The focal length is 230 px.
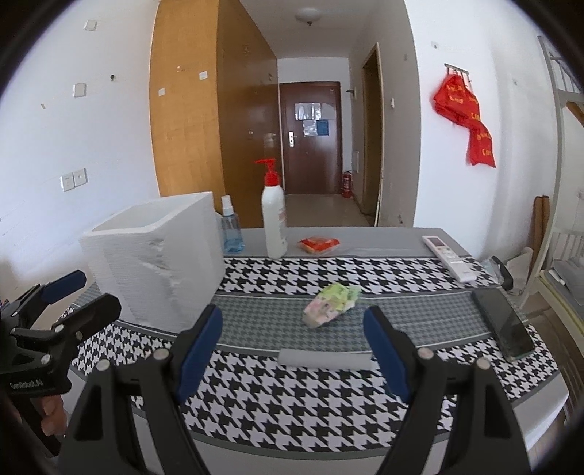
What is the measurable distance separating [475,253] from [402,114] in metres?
1.17

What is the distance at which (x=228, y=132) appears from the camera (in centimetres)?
139.4

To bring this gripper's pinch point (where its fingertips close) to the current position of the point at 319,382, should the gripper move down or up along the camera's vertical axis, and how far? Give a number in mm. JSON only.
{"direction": "down", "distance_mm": 108}

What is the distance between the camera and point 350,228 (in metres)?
0.57

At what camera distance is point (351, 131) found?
128.47 inches

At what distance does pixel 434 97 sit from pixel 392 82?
60.0 cm

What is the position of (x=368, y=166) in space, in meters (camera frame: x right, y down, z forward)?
(0.939, -1.008, 2.515)

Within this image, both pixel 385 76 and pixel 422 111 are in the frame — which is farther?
pixel 385 76

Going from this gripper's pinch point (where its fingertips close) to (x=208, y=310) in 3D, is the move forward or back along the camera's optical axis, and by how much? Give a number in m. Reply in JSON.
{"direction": "back", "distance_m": 0.027}

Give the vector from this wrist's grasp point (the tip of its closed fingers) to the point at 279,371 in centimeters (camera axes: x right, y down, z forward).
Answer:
(-1.6, 10.2, 9.8)

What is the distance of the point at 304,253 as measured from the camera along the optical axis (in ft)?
1.54

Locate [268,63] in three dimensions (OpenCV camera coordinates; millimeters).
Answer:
(-325, -2507, 2245)

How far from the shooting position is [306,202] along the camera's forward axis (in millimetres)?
3369

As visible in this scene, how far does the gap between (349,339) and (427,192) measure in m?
1.28

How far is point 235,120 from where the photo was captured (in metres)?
1.49

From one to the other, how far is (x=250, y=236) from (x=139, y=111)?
4.712 ft

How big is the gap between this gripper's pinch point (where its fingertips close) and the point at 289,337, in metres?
0.16

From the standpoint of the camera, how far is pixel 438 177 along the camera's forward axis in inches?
44.06

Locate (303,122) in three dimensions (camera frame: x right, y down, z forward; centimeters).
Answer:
(17.6, -208.3, 328.2)

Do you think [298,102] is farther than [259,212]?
Yes

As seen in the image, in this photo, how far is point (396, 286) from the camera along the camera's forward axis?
0.35 metres

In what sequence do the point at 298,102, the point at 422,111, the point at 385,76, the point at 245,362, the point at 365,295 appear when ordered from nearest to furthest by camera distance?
the point at 245,362
the point at 365,295
the point at 422,111
the point at 385,76
the point at 298,102

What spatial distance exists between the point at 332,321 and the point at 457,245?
1.381 feet

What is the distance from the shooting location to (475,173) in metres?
1.05

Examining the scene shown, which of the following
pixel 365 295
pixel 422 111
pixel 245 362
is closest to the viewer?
pixel 245 362

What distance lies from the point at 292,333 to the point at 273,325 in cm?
3.0

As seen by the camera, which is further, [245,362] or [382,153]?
[382,153]
